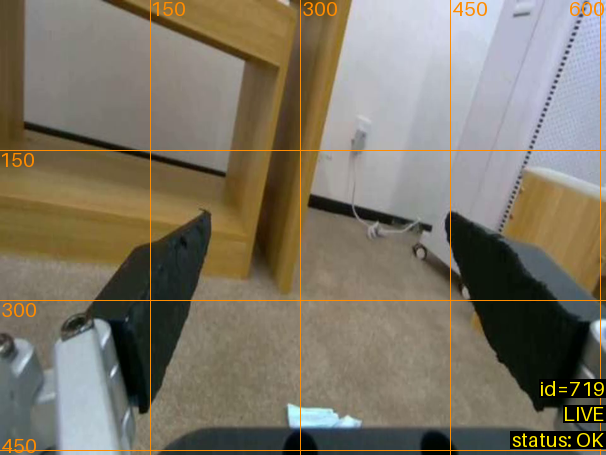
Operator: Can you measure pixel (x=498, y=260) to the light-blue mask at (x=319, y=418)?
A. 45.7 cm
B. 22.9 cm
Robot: A
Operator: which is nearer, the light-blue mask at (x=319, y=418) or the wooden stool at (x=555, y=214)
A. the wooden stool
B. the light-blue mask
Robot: B
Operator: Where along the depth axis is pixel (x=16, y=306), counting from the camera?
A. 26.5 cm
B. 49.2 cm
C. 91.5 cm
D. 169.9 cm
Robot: B
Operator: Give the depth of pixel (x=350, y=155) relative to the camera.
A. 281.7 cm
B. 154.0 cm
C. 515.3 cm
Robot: B
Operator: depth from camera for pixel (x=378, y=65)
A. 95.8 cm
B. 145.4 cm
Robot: B
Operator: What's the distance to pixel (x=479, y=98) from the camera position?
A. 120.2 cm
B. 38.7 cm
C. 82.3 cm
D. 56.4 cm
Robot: A
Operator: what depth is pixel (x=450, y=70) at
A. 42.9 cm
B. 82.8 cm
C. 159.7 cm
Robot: C
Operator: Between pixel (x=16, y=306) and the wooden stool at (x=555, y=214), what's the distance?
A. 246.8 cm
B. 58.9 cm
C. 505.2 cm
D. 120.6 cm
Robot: D
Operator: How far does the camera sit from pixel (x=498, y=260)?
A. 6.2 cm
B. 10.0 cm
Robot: B
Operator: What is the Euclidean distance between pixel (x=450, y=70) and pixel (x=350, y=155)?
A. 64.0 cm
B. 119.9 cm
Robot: A
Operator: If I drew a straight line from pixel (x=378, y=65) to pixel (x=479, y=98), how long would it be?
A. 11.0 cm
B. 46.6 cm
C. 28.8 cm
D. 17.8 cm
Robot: B
